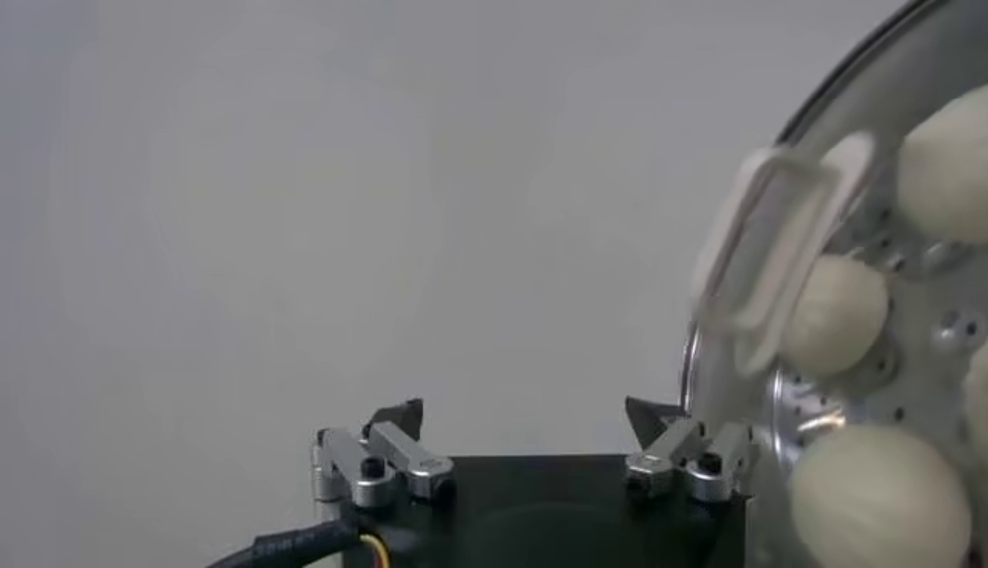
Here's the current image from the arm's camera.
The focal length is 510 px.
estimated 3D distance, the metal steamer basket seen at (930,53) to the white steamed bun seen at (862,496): 0.236 meters
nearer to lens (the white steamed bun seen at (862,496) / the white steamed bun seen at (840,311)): The white steamed bun seen at (862,496)
